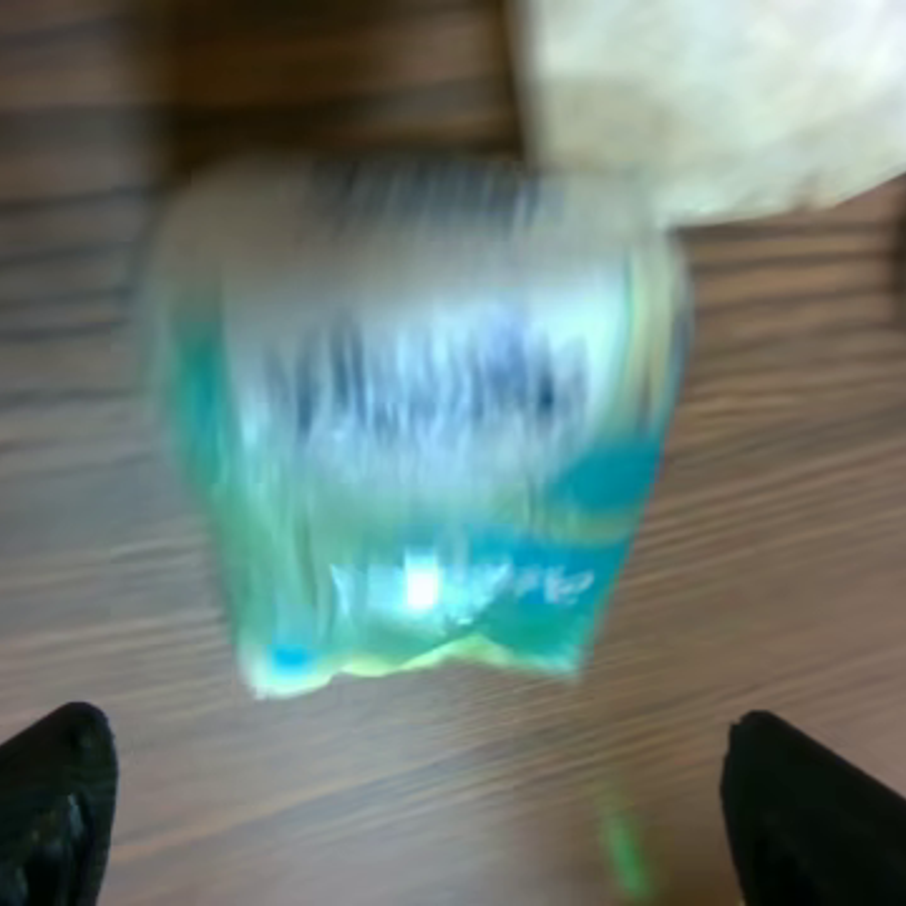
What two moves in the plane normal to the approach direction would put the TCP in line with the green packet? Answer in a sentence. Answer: Move 0.1 cm left and 4.9 cm up to align with the green packet.
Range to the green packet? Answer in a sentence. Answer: Its depth is about 8.2 cm.
